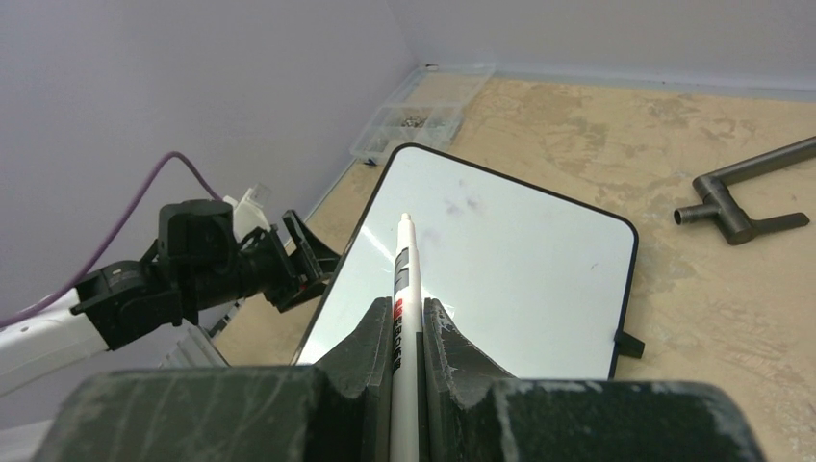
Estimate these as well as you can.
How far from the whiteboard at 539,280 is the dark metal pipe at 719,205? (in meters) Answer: Around 0.219 m.
